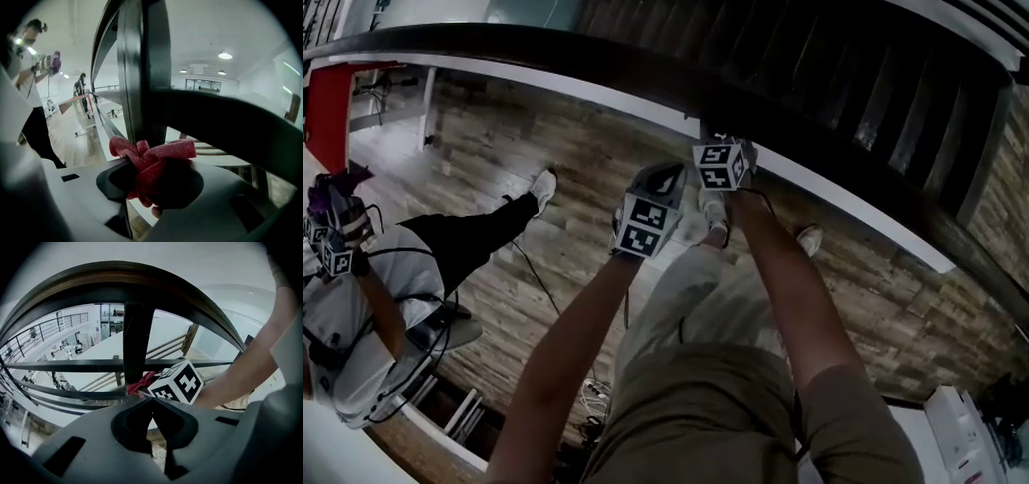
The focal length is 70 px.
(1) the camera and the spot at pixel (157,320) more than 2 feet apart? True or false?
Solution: True.
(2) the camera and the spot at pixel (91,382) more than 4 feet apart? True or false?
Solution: True.
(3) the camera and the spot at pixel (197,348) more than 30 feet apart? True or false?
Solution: False.
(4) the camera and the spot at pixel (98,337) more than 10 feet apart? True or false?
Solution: True.
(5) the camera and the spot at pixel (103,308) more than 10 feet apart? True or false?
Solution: True.
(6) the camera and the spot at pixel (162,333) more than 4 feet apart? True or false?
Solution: True.
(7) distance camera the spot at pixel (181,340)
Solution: 7 feet.
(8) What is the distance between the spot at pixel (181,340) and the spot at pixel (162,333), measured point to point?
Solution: 2 feet.
